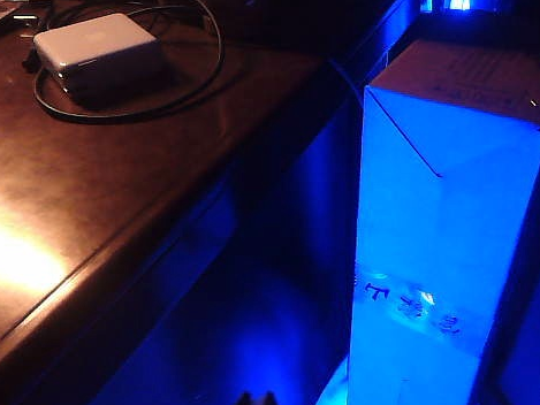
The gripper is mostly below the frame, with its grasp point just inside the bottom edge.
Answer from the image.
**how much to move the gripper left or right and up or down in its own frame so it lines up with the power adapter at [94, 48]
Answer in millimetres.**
Left: 160 mm, down: 31 mm

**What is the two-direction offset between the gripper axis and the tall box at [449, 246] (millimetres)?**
Right: 106 mm, down: 143 mm

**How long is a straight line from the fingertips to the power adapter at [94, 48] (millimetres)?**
About 374 mm

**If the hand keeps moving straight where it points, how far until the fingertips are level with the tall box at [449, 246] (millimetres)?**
About 241 mm

